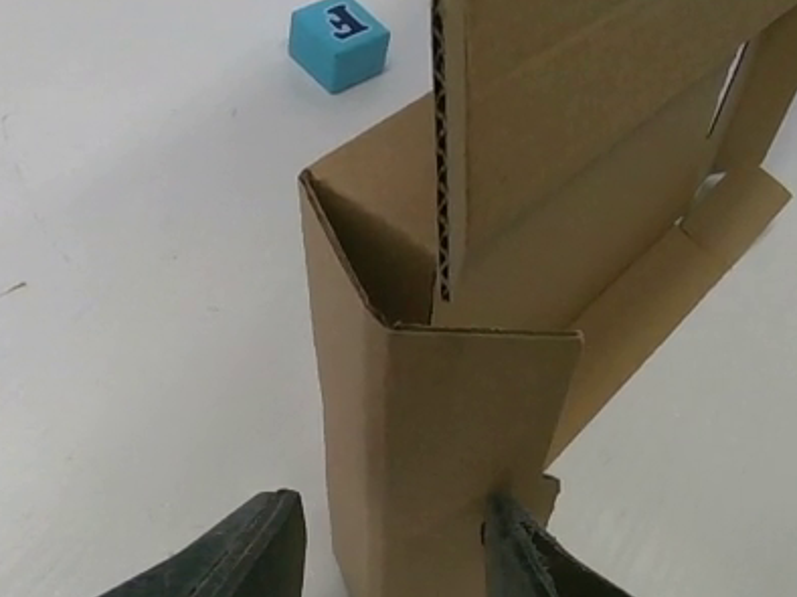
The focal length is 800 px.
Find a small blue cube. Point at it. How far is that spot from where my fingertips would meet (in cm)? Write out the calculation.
Where the fingertips would meet: at (390, 504), depth ~ 15.0 cm
Small blue cube: at (338, 43), depth ~ 30.5 cm
Forward = object depth - fingertip depth = 30.5 - 15.0 = 15.5 cm
Right of the fingertips ~ -2.5 cm
Down from the fingertips ~ -16.1 cm
Total distance = sqrt(forward**2 + right**2 + down**2) = sqrt(15.5**2 + (-2.5)**2 + (-16.1)**2) = 22.5 cm
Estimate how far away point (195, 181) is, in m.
0.283
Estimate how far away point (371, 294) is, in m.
0.129
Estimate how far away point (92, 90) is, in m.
0.294
